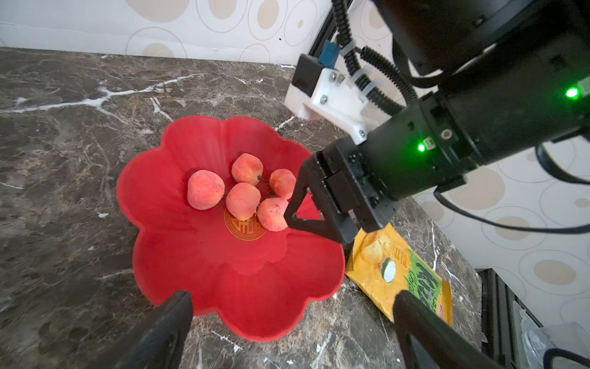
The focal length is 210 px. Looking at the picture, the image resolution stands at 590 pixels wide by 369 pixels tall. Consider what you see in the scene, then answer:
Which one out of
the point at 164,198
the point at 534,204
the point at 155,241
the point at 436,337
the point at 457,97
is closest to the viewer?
the point at 436,337

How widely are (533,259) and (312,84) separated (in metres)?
0.66

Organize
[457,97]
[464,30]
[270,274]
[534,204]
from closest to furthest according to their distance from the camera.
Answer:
[464,30]
[457,97]
[270,274]
[534,204]

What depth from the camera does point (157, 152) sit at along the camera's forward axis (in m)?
0.21

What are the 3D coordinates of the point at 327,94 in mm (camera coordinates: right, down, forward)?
(31, -74, 183)

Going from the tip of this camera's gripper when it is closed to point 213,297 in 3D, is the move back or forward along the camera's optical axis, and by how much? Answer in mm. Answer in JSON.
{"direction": "forward", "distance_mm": 84}

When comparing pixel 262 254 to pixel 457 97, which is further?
pixel 262 254

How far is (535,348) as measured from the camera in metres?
0.42

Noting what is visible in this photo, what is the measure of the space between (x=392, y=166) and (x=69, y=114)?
0.35 m

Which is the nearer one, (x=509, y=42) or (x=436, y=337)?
(x=436, y=337)

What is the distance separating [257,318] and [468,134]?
0.20m

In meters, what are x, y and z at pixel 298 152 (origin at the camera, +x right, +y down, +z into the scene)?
(0.010, -0.046, 0.322)

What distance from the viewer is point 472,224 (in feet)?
1.72

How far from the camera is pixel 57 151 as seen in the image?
21.5 cm

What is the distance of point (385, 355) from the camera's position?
0.27 meters

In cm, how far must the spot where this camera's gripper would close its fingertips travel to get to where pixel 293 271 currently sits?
16.1

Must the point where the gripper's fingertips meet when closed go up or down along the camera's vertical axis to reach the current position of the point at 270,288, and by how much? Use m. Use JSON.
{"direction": "down", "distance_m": 0.055}

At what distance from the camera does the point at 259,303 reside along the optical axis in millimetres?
203

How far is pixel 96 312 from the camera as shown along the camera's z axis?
168mm

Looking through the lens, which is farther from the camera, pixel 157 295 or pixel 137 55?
pixel 137 55

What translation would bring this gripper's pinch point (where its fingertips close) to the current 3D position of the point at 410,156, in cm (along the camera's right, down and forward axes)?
(7.7, -6.7, 3.9)

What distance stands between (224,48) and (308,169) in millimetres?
427

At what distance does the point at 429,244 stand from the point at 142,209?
51.8cm

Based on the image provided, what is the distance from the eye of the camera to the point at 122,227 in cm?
20.7

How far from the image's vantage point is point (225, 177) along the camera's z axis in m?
0.29

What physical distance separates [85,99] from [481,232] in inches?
31.85

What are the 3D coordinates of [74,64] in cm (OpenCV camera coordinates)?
(-29.1, -15.0, 27.5)
